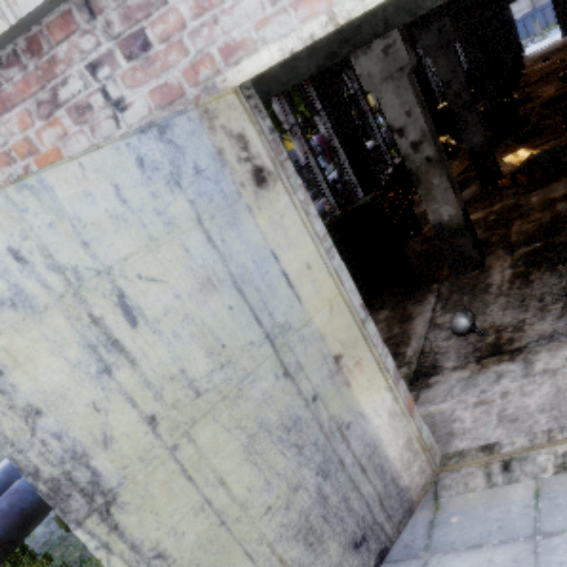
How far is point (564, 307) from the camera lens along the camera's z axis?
754 cm

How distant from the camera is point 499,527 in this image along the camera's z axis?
473cm

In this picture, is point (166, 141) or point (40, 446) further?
point (166, 141)

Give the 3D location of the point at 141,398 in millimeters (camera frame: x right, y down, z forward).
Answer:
(-855, 738, 3912)

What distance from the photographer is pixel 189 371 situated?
13.6 feet

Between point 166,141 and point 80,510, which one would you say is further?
point 166,141

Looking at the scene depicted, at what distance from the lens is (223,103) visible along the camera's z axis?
4803 millimetres

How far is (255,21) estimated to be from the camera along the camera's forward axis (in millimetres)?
4739

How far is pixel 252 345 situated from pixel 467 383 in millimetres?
3588

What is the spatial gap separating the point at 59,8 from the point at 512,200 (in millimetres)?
10438

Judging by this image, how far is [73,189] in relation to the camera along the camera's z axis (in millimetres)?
3942

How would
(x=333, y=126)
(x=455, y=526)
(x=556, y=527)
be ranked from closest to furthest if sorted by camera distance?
(x=556, y=527) < (x=455, y=526) < (x=333, y=126)

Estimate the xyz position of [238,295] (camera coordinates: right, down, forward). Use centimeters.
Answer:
(-29, 12, 454)

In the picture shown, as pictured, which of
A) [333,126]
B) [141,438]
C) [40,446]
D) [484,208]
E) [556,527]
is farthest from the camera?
[333,126]

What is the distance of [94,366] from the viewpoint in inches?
149

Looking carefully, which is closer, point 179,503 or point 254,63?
point 179,503

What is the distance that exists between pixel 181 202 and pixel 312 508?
2439mm

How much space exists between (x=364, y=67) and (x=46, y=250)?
24.1ft

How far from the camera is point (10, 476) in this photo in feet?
30.2

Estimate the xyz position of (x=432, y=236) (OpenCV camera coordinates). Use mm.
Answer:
(3451, -1019, 13862)

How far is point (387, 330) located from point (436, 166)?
276 centimetres

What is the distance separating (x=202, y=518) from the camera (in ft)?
13.1

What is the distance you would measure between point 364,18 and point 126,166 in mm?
6645
